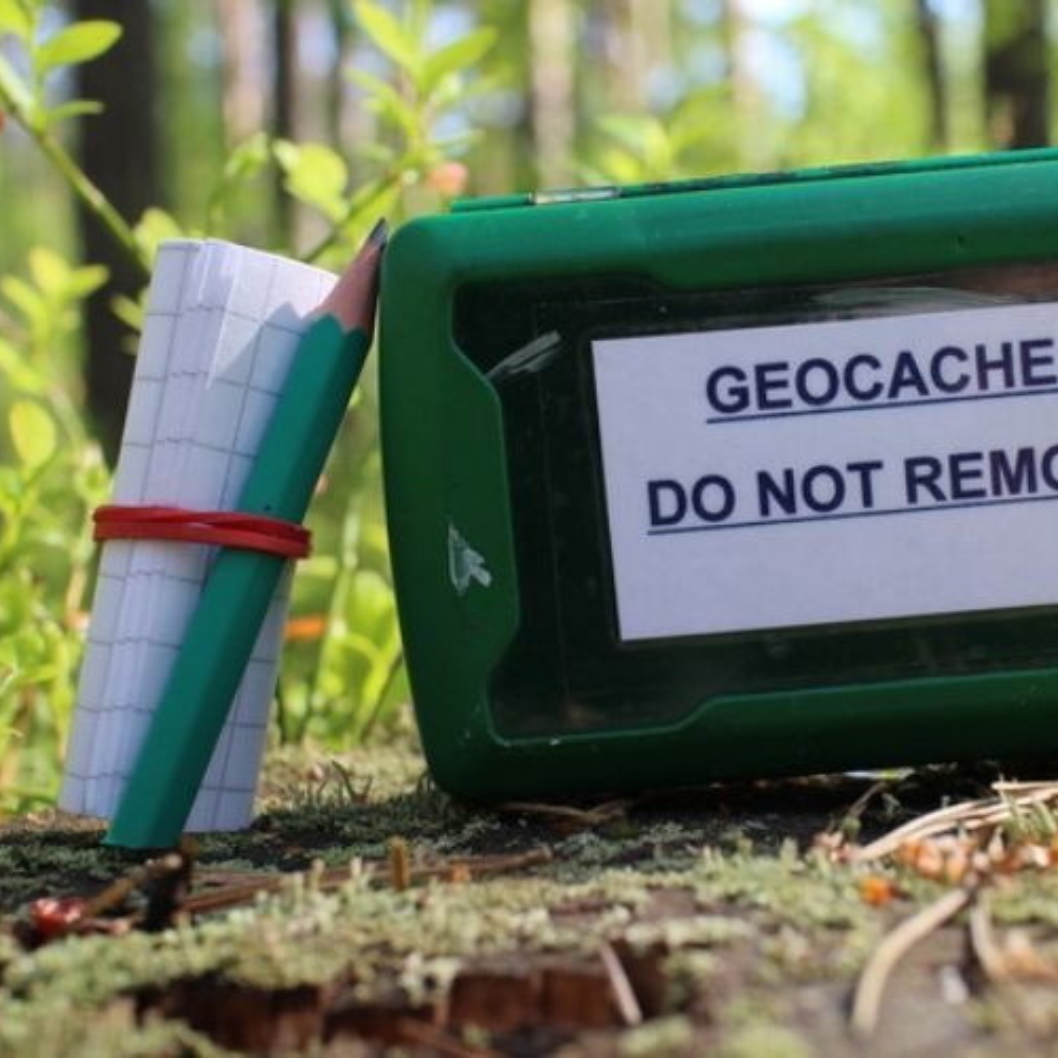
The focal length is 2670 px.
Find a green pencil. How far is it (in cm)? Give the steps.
Location: (250, 570)
Opposite edges: (136, 845), (386, 223)
Span in the image = sqrt((386 - 136)^2 + (845 - 223)^2) = 670 px
Actual span: about 9.9 cm
Depth = focal length * actual span / span in the image = 2670 * 9.9 / 670 = 39.5 cm
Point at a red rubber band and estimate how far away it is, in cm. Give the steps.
Location: (204, 527)
Opposite edges: (94, 517), (312, 540)
Span in the image = sqrt((312 - 94)^2 + (540 - 517)^2) = 219 px
Actual span: about 3.2 cm
Depth = focal length * actual span / span in the image = 2670 * 3.2 / 219 = 39.0 cm
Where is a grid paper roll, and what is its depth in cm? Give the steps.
Location: (189, 468)
Opposite edges: (108, 815), (231, 244)
Span in the image = sqrt((231 - 108)^2 + (815 - 244)^2) = 584 px
Actual span: about 8.7 cm
Depth = focal length * actual span / span in the image = 2670 * 8.7 / 584 = 39.8 cm
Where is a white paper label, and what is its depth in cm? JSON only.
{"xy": [906, 464], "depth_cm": 38.8}
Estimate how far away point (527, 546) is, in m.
0.389
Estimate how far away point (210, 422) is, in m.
0.398
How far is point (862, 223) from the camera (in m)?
0.386
